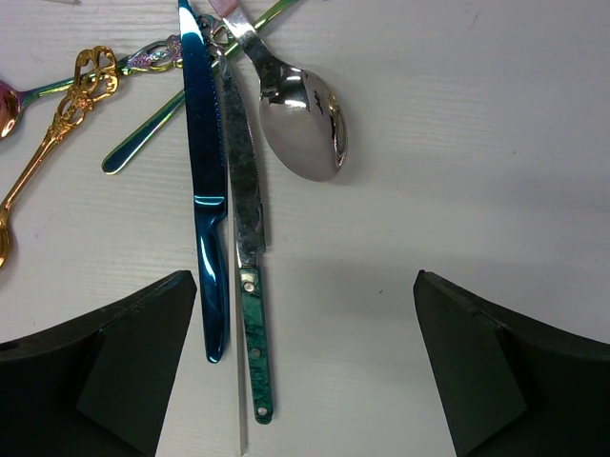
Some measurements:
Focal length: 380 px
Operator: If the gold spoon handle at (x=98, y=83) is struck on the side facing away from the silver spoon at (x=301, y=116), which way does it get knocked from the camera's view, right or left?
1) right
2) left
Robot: 1)
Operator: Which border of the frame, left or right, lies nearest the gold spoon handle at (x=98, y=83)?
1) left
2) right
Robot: 1)
